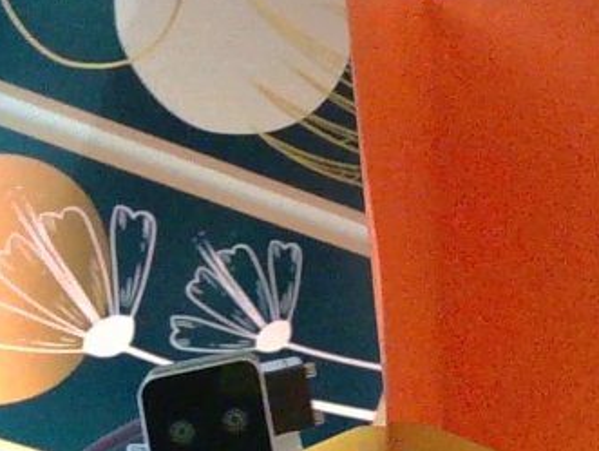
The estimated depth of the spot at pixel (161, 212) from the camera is 0.749 meters.
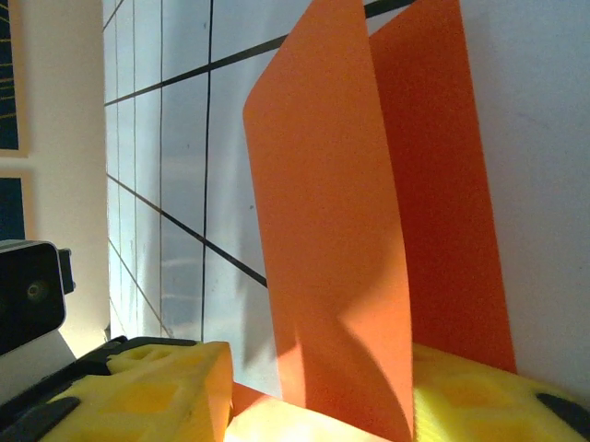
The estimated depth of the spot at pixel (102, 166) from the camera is 0.601 meters.
